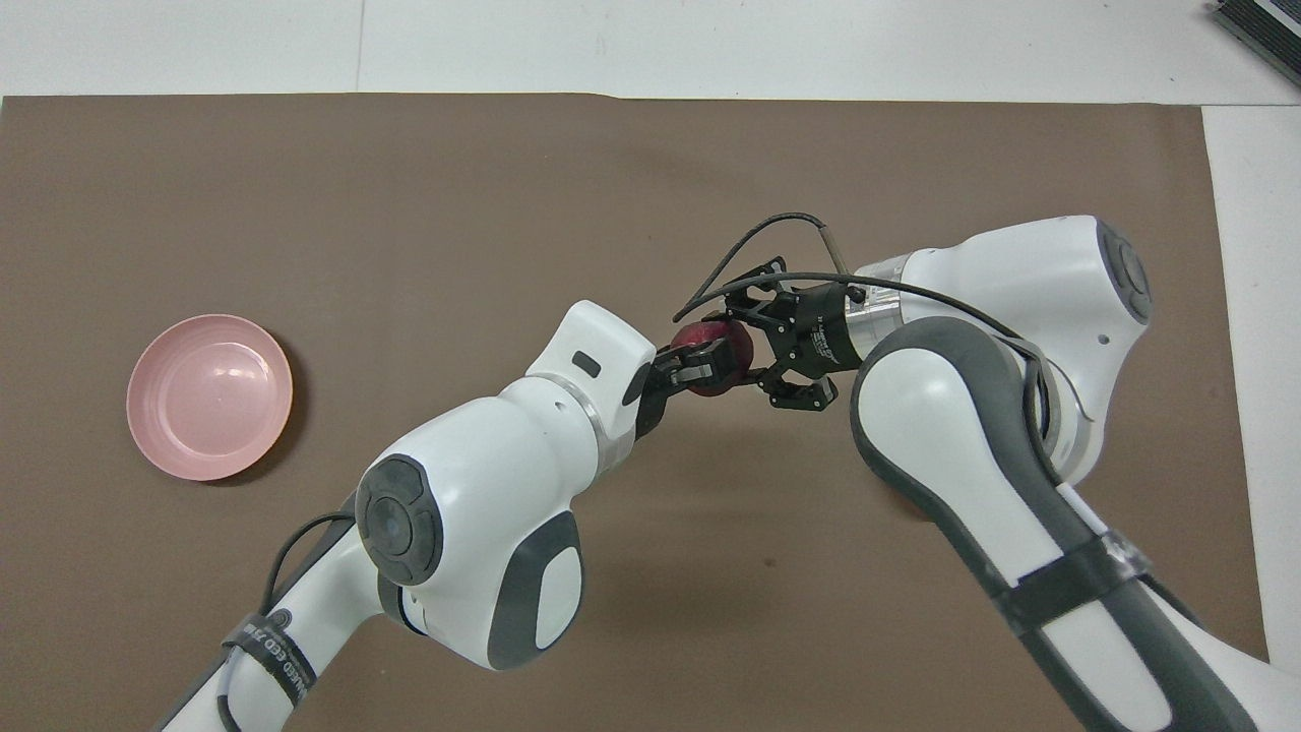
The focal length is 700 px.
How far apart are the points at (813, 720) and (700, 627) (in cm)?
16.9
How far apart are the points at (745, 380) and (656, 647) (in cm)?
37.6
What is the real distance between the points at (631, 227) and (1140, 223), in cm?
66.3
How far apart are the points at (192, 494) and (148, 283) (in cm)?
27.8
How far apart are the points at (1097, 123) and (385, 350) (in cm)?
98.1
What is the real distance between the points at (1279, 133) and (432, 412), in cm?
117.3
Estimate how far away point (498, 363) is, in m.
0.881
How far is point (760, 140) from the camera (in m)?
0.922
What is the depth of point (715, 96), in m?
0.937
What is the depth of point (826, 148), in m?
0.925
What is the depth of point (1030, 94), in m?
0.939
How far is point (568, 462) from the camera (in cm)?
44.2
